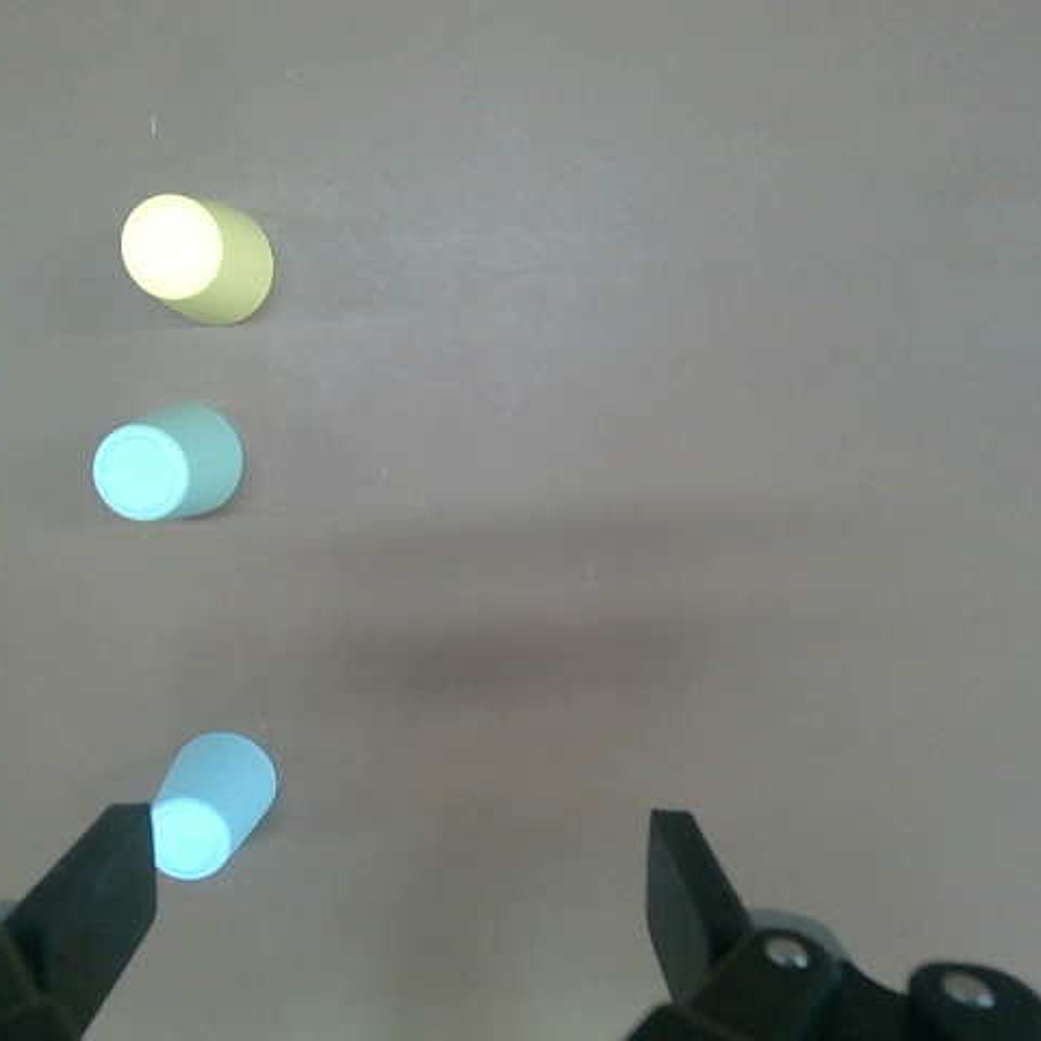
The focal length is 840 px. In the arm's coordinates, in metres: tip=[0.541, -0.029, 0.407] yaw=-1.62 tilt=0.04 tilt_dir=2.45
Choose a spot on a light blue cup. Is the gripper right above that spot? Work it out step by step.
Light blue cup: at (172, 465)
Where the gripper would land: (457, 523)
Error right in the image ≈ -0.161 m
Error up in the image ≈ 0.048 m
Image right, in the arm's axes = (cos(yaw), sin(yaw)) = (cos(-1.62), sin(-1.62)) = (-0.049, -0.999)
Image up, in the arm's axes = (-sin(yaw), cos(yaw)) = (0.999, -0.049)
Move = error right × image right + error up × image up = -0.161 × (-0.049, -0.999) + 0.048 × (0.999, -0.049) = (0.056, 0.158) m
Target = tip + move = (0.541, -0.029) + (0.056, 0.158) = (0.597, 0.129) m
Distance to move = √(0.056² + 0.158²) = 0.168 m
Lined up (within 0.02 m)? 0.168 ≥ 0.02, so no
